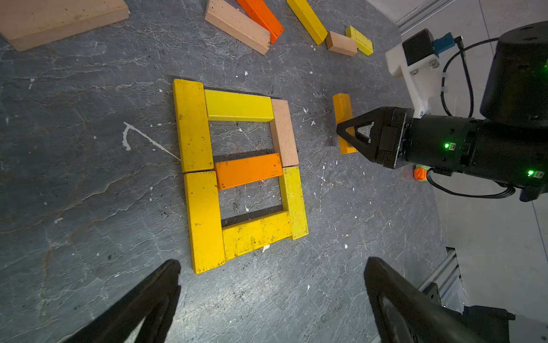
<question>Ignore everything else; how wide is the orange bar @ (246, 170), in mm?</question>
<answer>27</answer>
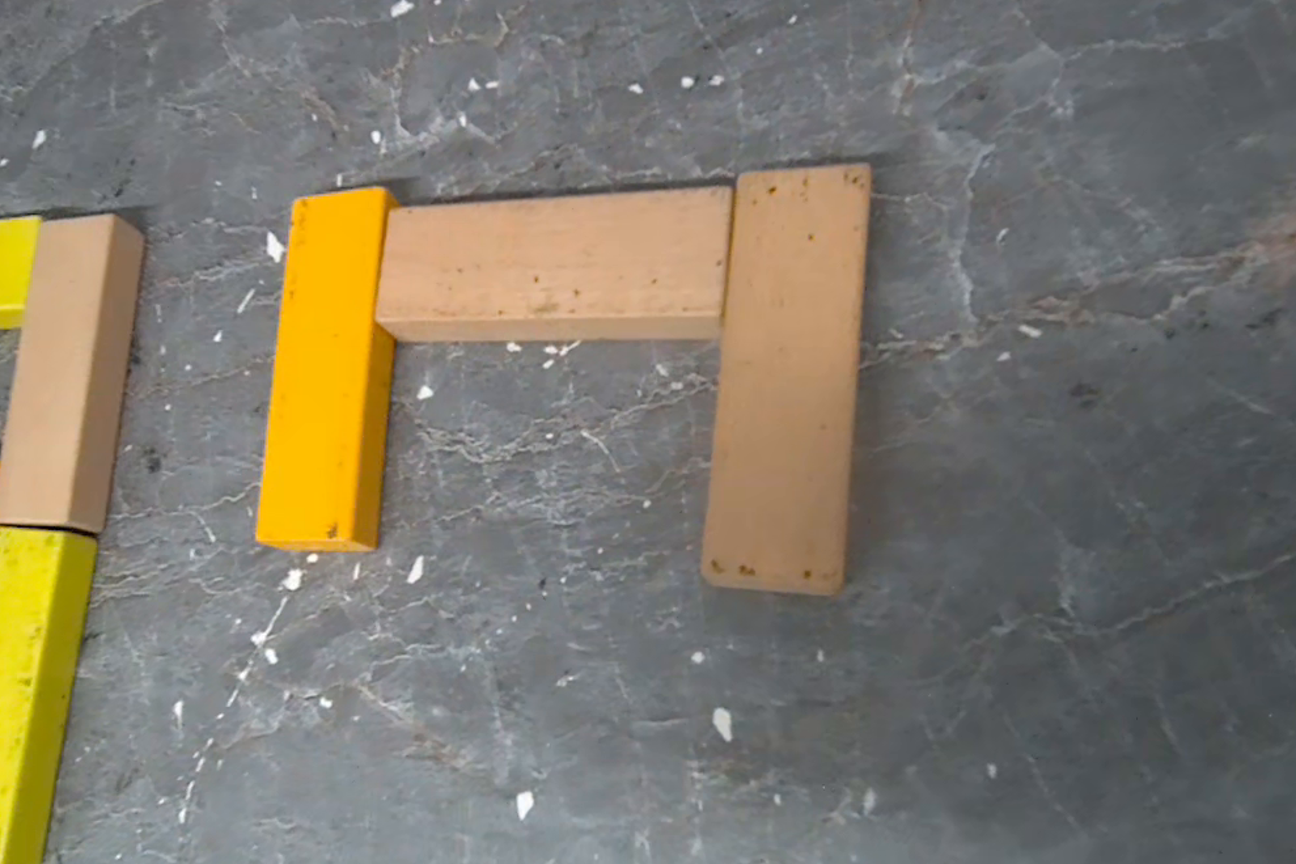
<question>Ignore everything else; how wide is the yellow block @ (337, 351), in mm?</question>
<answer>32</answer>
